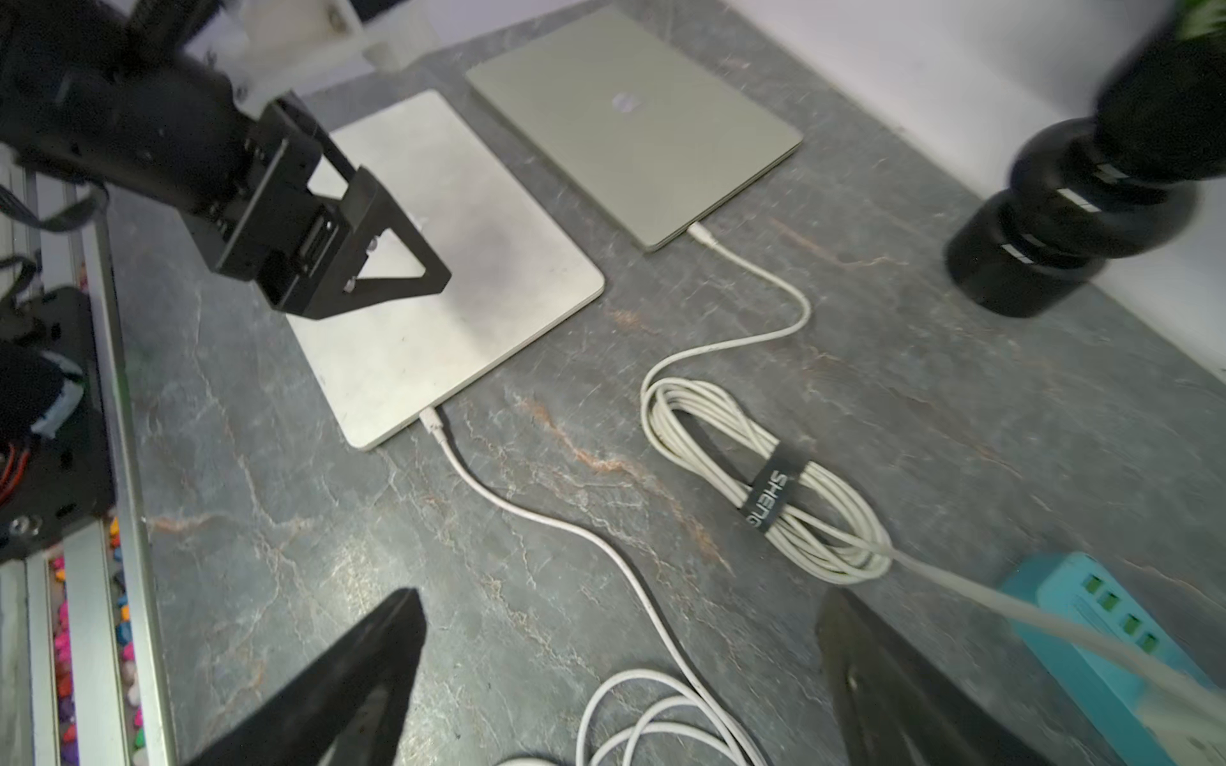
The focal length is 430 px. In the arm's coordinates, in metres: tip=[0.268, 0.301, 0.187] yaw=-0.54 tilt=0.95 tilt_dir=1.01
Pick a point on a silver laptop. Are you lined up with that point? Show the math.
Silver laptop: at (653, 134)
Going straight down, the gripper lands at: (607, 619)
Error right in the image ≈ 0.041 m
Error up in the image ≈ 0.393 m
Image right, in the arm's axes = (cos(yaw), sin(yaw)) = (cos(-0.54), sin(-0.54)) = (0.858, -0.514)
Image up, in the arm's axes = (-sin(yaw), cos(yaw)) = (0.514, 0.858)
Move = error right × image right + error up × image up = 0.041 × (0.858, -0.514) + 0.393 × (0.514, 0.858) = (0.237, 0.316) m
Goal = tip + move = (0.268, 0.301) + (0.237, 0.316) = (0.505, 0.617) m
Distance to move = √(0.237² + 0.316²) = 0.395 m
Lined up (within 0.02 m)? 0.395 ≥ 0.02, so no
